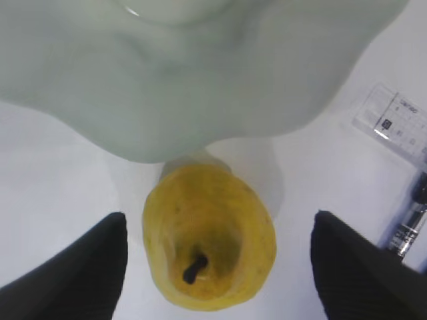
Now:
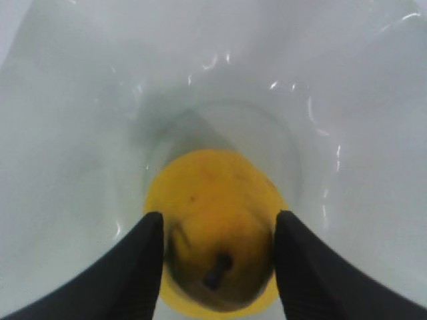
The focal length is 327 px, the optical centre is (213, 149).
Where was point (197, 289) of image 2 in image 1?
moved
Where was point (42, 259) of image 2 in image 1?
[16, 40]
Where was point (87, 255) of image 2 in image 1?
[54, 30]
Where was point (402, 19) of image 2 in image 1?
out of view
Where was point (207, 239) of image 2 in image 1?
moved
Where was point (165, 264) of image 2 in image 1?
on the gripper
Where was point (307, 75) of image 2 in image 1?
out of view
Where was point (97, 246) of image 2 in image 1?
[60, 18]
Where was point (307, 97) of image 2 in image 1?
out of view
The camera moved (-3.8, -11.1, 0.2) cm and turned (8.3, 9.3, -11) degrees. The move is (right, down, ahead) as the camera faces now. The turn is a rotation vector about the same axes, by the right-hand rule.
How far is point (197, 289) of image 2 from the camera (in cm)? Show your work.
Match in image 1: it moved, so can't triangulate
Depth by eye ≈ 9.9 cm
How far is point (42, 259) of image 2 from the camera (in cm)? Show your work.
Match in image 1: (16, 40)
Lens distortion: small
Corrected for the turn = (16, 40) rotated by (-8.3, -9.3, 11) degrees = (-30, 39)
Shift in y = 39 - 259 = -220 px
Pixels from centre = 39 - 149 = -110 px
Depth = (focal length × move down - pixels from centre × move ahead) / shift = (327 × (-11.1) - (-110) × 0.2) / (-220) = (-3629.7 - (-22)) / (-220) = -3607.7 / (-220) = 16.4 cm
